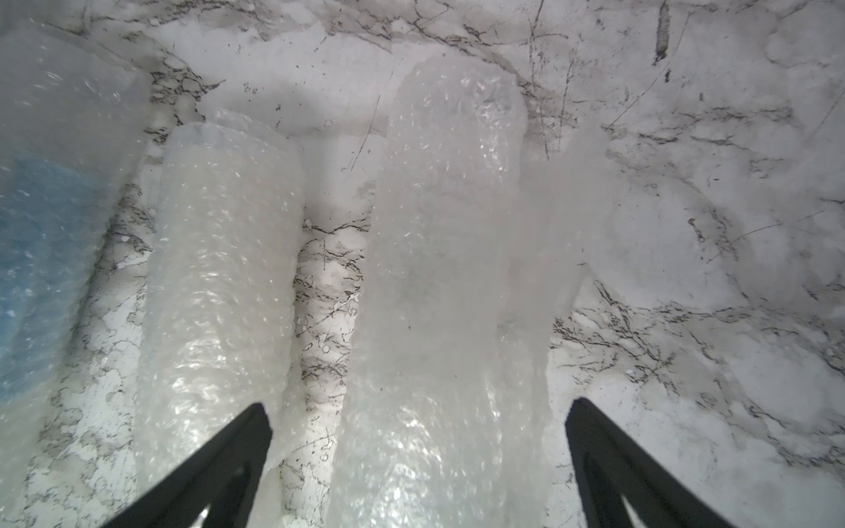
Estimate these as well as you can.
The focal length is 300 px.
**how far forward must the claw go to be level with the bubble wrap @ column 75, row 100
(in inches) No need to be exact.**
5 inches

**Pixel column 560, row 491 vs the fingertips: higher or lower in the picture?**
lower

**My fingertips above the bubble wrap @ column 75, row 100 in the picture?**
no

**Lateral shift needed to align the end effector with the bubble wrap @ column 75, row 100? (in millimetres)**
185 millimetres left

